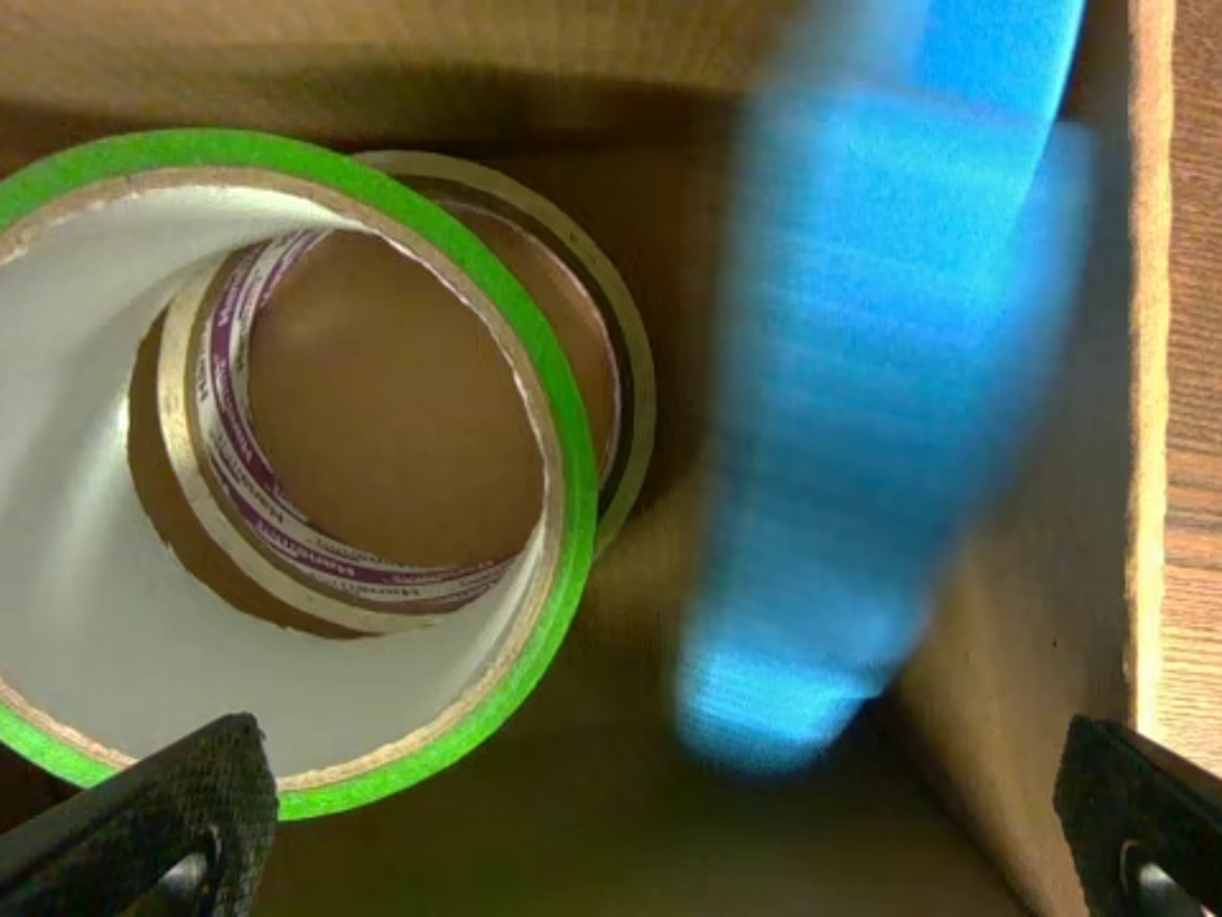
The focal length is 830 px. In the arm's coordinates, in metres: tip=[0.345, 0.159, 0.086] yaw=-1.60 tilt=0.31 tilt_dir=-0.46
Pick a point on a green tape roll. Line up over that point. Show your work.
Green tape roll: at (128, 156)
Going straight down, the gripper lands at: (618, 546)
Offset right in the image ≈ -0.065 m
Offset up in the image ≈ 0.069 m
Image right, in the arm's axes = (cos(yaw), sin(yaw)) = (cos(-1.60), sin(-1.60)) = (-0.029, -1.000)
Image up, in the arm's axes = (-sin(yaw), cos(yaw)) = (1.000, -0.029)
Move = offset right × image right + offset up × image up = -0.065 × (-0.029, -1.000) + 0.069 × (1.000, -0.029) = (0.071, 0.063) m
New position = tip + move = (0.345, 0.159) + (0.071, 0.063) = (0.416, 0.222) m
Distance to move = √(0.071² + 0.063²) = 0.095 m
Lined up before moving (within 0.02 m)? 0.095 ≥ 0.02, so no
